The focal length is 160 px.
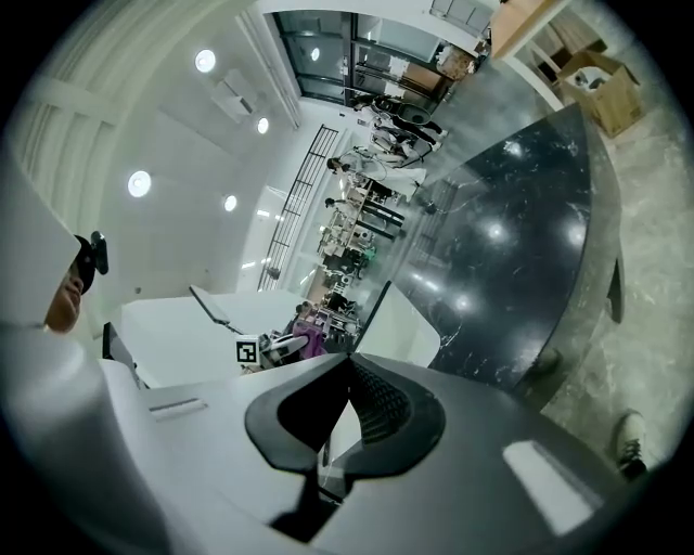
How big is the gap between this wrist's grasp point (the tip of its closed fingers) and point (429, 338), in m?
0.144

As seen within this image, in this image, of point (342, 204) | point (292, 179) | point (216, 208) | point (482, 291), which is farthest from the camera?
point (292, 179)

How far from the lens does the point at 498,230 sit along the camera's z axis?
13.7 centimetres

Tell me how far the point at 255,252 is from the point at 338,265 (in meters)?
3.713

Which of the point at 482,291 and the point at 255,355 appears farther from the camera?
the point at 255,355

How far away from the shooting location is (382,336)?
0.381 meters

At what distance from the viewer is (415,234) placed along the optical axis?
38.9 cm

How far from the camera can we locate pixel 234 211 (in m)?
4.802

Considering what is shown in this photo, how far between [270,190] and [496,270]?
6.818 m

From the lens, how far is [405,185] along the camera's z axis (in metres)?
2.385

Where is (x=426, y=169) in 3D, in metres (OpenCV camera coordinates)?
(1.207, -1.673, 2.203)

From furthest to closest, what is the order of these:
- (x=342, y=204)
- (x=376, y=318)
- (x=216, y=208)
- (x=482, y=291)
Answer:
(x=216, y=208) → (x=342, y=204) → (x=376, y=318) → (x=482, y=291)

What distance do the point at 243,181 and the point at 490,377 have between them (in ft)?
21.768

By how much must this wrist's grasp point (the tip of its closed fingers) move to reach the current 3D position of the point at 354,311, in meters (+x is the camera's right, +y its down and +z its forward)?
(0.090, 0.744, 3.440)

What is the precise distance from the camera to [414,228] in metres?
0.413

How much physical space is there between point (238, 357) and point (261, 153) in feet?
21.948

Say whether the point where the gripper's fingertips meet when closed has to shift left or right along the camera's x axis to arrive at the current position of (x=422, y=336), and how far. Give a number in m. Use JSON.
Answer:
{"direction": "right", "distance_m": 0.110}

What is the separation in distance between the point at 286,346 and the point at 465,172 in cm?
53.6

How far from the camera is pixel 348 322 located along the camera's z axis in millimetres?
543

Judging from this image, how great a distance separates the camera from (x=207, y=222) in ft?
13.379

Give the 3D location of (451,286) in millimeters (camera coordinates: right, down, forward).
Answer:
(129, 14, 189)

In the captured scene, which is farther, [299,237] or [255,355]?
[299,237]

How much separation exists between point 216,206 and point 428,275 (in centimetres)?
621.2

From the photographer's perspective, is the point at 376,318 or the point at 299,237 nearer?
the point at 376,318

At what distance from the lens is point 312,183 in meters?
5.358

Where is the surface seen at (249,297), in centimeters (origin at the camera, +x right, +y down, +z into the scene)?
(-218.2, 48.5, 324.1)

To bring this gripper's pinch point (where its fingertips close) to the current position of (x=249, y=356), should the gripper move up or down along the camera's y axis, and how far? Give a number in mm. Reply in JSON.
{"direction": "down", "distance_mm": 139}
